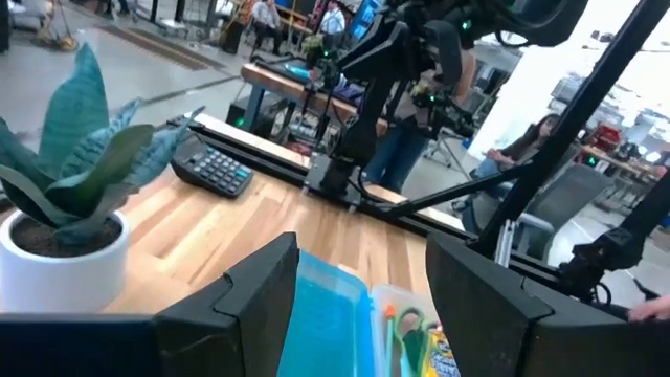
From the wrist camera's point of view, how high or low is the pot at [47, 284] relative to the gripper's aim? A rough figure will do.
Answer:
120 mm down.
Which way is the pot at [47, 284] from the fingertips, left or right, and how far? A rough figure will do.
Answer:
264 mm to the left.
